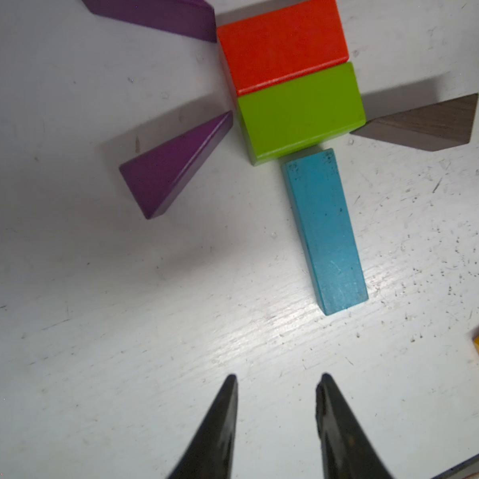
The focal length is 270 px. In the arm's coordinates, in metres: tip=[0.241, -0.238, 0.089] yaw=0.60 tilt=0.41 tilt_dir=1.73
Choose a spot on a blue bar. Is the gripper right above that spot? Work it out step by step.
Blue bar: pixel (312, 177)
Where the gripper would land: (255, 304)
Offset right in the picture ≈ 0.032 m
Offset up in the picture ≈ 0.075 m
Picture right, in the arm's axes = (cos(yaw), sin(yaw)) = (cos(0.60), sin(0.60)) = (0.825, 0.565)
Picture up, in the arm's axes = (-sin(yaw), cos(yaw)) = (-0.565, 0.825)
Move = offset right × picture right + offset up × picture up = 0.032 × (0.825, 0.565) + 0.075 × (-0.565, 0.825) = (-0.016, 0.080) m
Goal = tip + move = (0.241, -0.238) + (-0.016, 0.080) = (0.225, -0.158) m
Length of the move = √((-0.016)² + 0.080²) = 0.082 m
Lined up (within 0.02 m)? 0.082 ≥ 0.02, so no
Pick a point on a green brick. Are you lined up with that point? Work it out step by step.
Green brick: pixel (301, 112)
Where the gripper would land: (255, 304)
Offset right in the picture ≈ 0.022 m
Offset up in the picture ≈ 0.103 m
Picture right, in the arm's axes = (cos(yaw), sin(yaw)) = (cos(0.60), sin(0.60)) = (0.825, 0.565)
Picture up, in the arm's axes = (-sin(yaw), cos(yaw)) = (-0.565, 0.825)
Move = offset right × picture right + offset up × picture up = 0.022 × (0.825, 0.565) + 0.103 × (-0.565, 0.825) = (-0.040, 0.097) m
Goal = tip + move = (0.241, -0.238) + (-0.040, 0.097) = (0.201, -0.141) m
Length of the move = √((-0.040)² + 0.097²) = 0.105 m
Lined up (within 0.02 m)? 0.105 ≥ 0.02, so no
